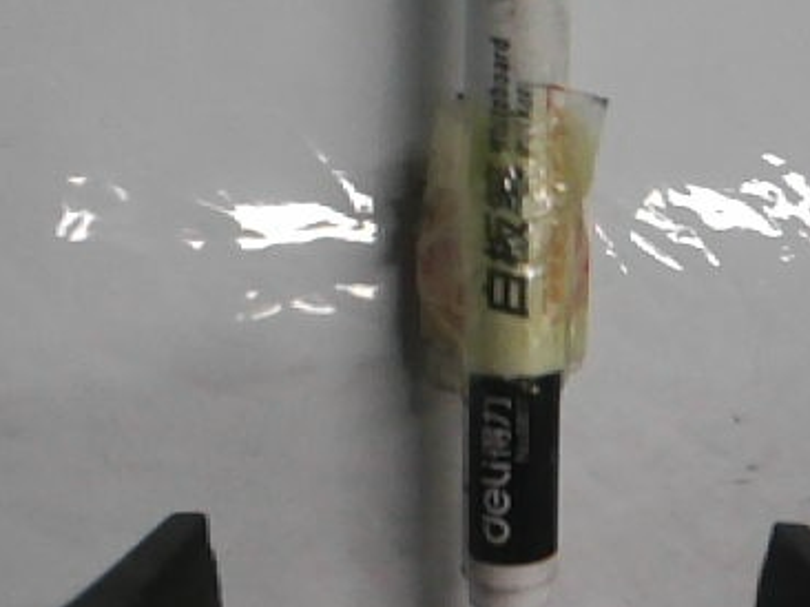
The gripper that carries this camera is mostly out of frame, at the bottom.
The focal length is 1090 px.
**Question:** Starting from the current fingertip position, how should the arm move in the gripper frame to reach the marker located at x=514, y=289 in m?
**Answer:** right: 0.00, up: 0.02 and forward: 0.05

